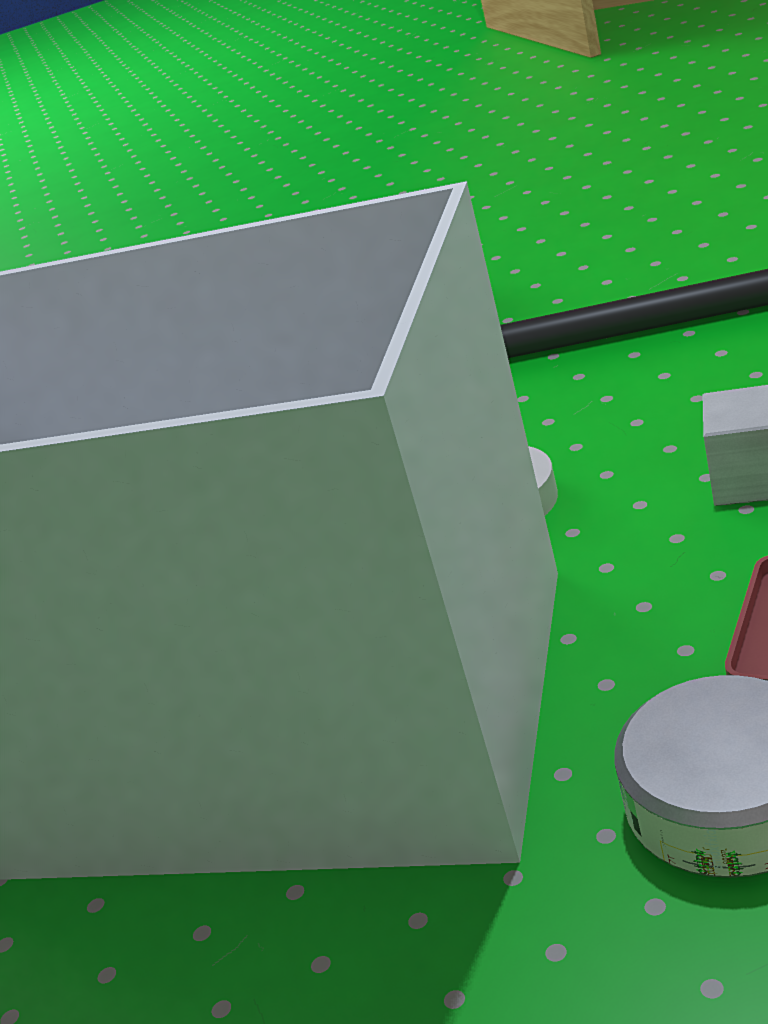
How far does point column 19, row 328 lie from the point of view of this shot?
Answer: 0.663 metres.
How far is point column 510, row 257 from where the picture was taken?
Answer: 1.090 metres.
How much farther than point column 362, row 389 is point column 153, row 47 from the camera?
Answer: 1.805 metres.
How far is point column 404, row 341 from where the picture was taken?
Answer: 0.451 metres.
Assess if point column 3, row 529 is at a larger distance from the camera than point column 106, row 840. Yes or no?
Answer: No.
